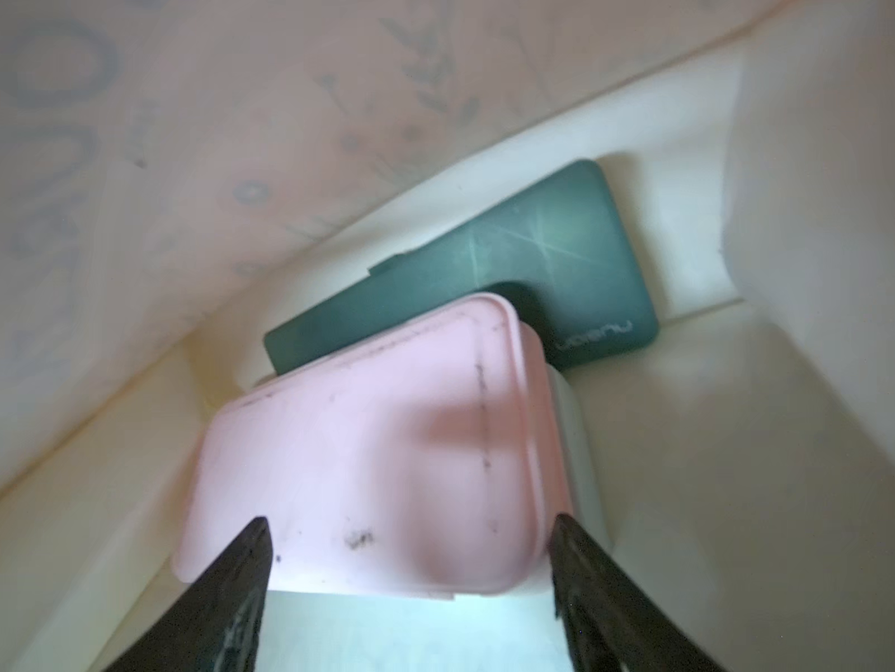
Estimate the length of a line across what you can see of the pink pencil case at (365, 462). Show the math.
Actual span ≈ 9.3 cm
Opposite edges: (322, 357), (421, 598)
Span in the image = √((421 - 322)² + (598 - 357)²) = 261 px
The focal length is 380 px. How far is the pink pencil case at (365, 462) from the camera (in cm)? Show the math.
Depth = focal length × actual span / span in the image = 380 × 9.3 / 261 = 13.5 cm
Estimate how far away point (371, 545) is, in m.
0.119
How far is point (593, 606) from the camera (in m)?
0.075
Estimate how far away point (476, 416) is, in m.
0.111
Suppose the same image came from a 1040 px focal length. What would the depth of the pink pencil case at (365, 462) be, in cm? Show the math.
Depth = focal length × actual span / span in the image = 1040 × 9.3 / 261 = 37.1 cm
